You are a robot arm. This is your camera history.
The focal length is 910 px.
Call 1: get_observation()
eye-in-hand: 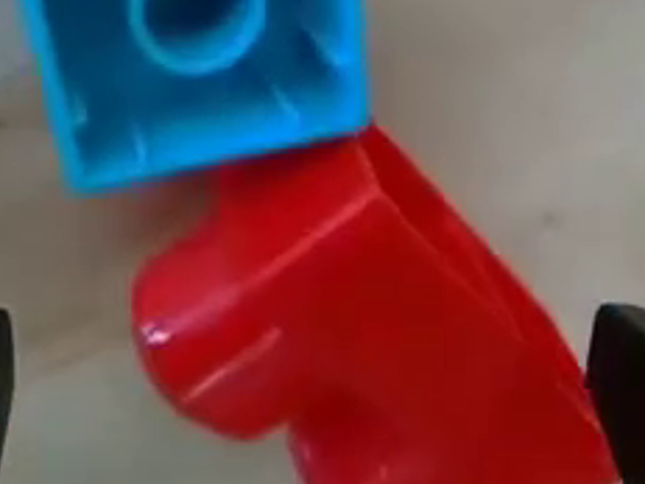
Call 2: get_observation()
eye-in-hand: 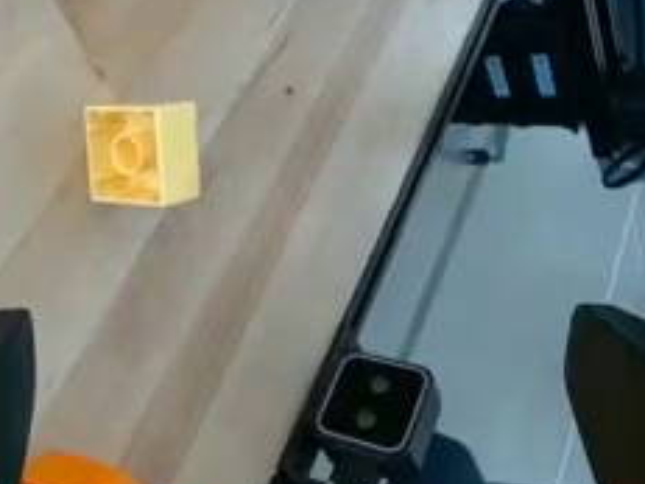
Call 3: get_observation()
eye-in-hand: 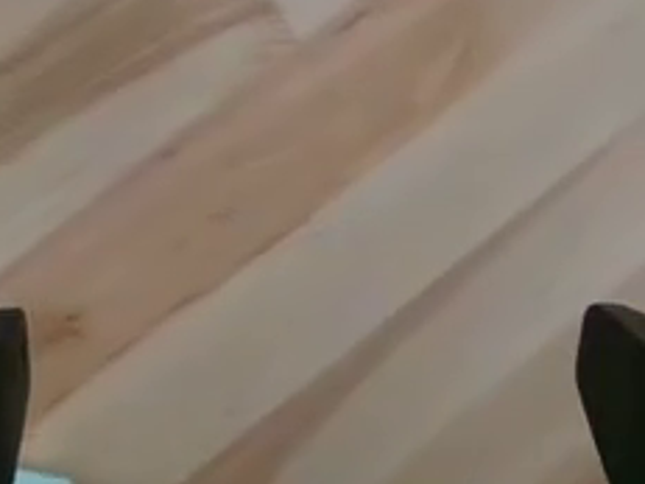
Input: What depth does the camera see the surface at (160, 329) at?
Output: 25.2 cm
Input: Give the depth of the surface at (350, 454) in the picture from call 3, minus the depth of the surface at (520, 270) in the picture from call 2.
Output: -299.8 cm
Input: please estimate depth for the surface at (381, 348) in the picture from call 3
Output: 28.2 cm
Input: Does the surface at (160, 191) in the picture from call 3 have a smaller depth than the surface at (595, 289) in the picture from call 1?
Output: no
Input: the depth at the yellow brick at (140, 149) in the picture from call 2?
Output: 28.3 cm
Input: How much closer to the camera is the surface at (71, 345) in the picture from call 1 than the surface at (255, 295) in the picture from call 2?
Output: 26.0 cm
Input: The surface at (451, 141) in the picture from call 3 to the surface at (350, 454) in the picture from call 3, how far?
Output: 10.3 cm
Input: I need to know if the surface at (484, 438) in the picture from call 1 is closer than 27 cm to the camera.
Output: yes
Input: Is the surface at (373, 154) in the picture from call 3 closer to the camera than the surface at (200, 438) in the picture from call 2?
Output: yes
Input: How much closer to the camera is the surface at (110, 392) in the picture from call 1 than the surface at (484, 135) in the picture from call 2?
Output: 271.5 cm
